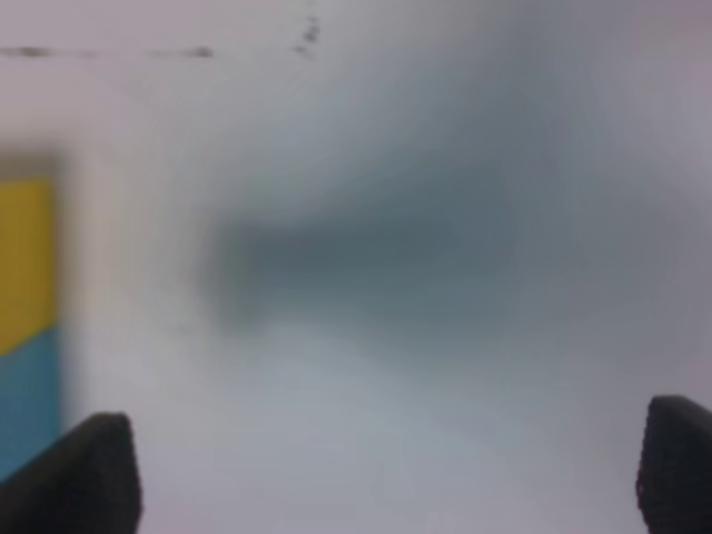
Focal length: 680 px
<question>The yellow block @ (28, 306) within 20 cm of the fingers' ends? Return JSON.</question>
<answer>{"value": true}</answer>
